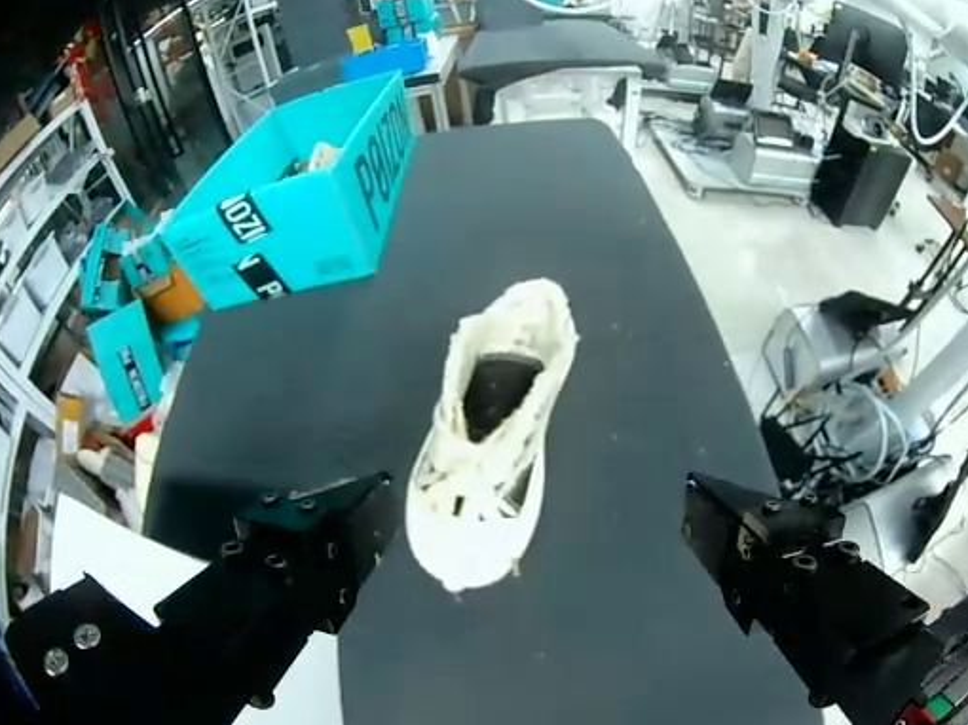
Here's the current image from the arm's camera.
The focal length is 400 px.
The span of the shoe from edge to edge is 8 cm.
The z-distance from the camera to the shoe is 24 cm.
